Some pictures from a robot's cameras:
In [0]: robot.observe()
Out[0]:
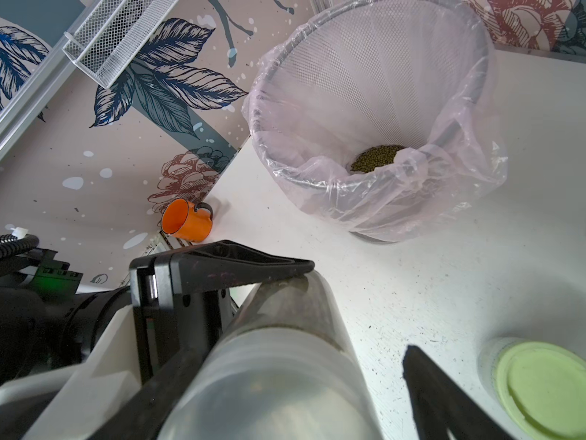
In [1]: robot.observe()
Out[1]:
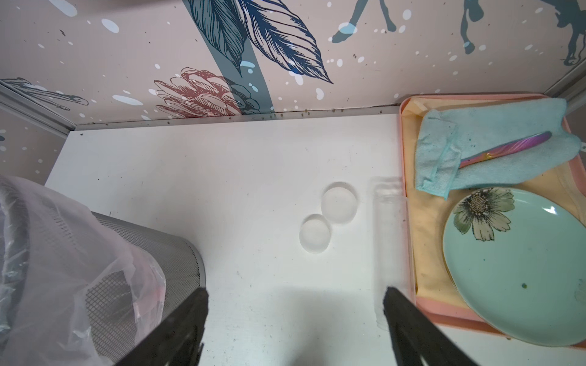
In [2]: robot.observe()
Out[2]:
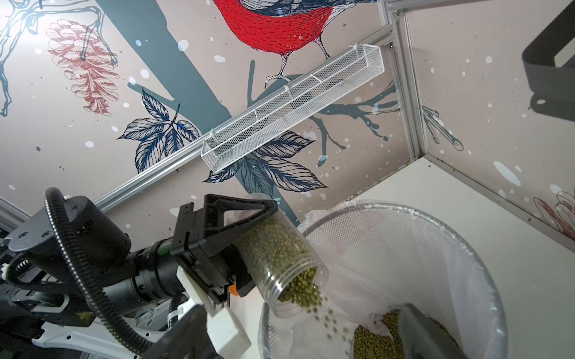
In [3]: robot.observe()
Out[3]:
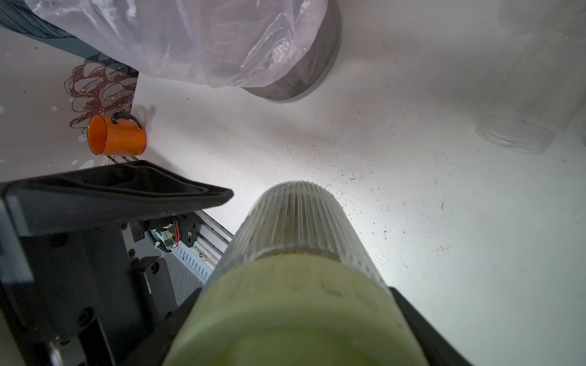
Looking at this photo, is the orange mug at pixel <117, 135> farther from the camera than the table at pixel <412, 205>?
Yes
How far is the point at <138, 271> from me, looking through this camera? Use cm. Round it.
14 centimetres
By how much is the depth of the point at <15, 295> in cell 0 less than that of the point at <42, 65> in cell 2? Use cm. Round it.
36 centimetres
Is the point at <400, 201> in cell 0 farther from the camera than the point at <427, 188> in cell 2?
No
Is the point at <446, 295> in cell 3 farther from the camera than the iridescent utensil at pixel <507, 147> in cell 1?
No
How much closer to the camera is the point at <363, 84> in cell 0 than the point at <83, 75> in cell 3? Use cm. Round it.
13 centimetres
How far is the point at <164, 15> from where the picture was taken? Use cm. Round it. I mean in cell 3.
12 centimetres
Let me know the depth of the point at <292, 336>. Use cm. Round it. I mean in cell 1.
33 centimetres
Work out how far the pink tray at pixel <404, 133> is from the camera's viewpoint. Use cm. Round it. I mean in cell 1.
41 centimetres
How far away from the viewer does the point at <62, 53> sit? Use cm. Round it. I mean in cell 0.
42 centimetres
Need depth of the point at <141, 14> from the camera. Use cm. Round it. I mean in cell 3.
12 centimetres
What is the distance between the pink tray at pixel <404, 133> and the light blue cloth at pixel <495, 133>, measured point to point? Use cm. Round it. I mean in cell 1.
15 centimetres
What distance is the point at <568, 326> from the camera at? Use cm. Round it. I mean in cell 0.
31 centimetres
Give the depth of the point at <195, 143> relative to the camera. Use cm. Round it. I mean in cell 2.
59 centimetres
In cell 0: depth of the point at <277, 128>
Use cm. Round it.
31 centimetres
